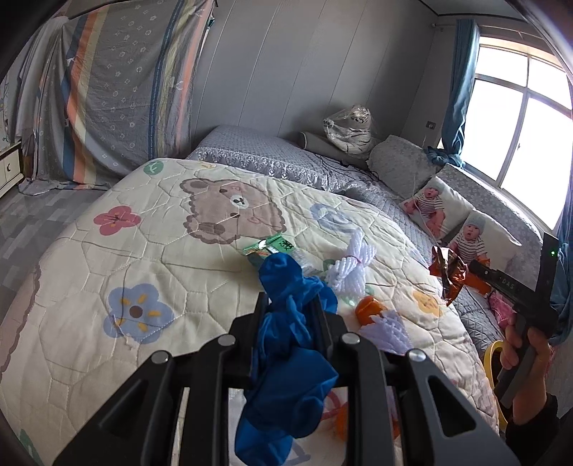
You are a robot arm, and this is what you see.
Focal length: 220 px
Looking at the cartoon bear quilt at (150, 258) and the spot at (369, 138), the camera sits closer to the cartoon bear quilt at (150, 258).
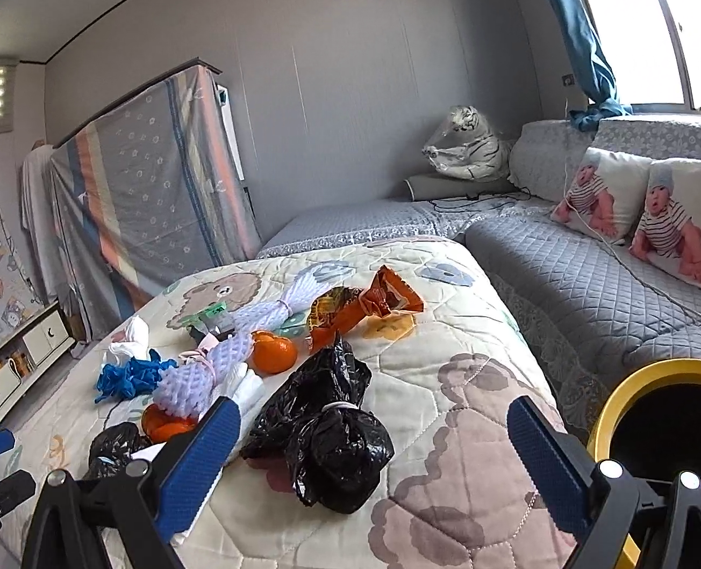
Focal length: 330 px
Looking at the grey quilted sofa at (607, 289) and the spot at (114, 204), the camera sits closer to the grey quilted sofa at (607, 289).
